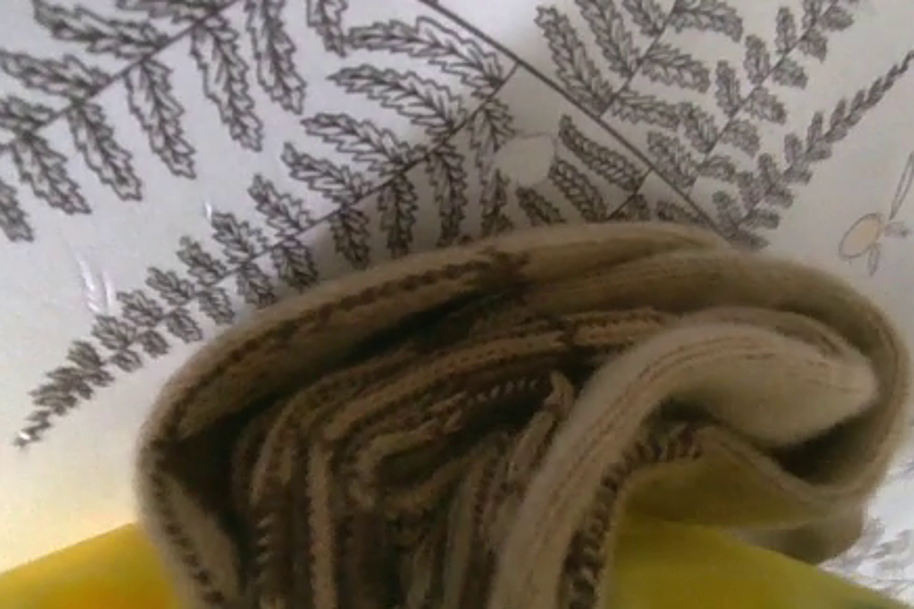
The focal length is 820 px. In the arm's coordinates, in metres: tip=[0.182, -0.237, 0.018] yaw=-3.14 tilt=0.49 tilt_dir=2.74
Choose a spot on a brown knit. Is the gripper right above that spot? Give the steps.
Brown knit: pixel (390, 469)
Going straight down, the gripper lands at: (373, 472)
Offset right in the picture ≈ -0.005 m (as if seen from straight overhead; perspective puts the point's pixel right of the landing spot)
Offset up in the picture ≈ 0.021 m
Picture right, in the arm's axes = (cos(yaw), sin(yaw)) = (cos(-3.14), sin(-3.14)) = (-1.000, -0.002)
Picture up, in the arm's axes = (-sin(yaw), cos(yaw)) = (0.002, -1.000)
Move = offset right × picture right + offset up × picture up = -0.005 × (-1.000, -0.002) + 0.021 × (0.002, -1.000) = (0.005, -0.021) m
New position = tip + move = (0.182, -0.237) + (0.005, -0.021) = (0.187, -0.258) m
Distance to move = √(0.005² + (-0.021)²) = 0.022 m
Lined up (within 0.02 m)? 0.022 ≥ 0.02, so no
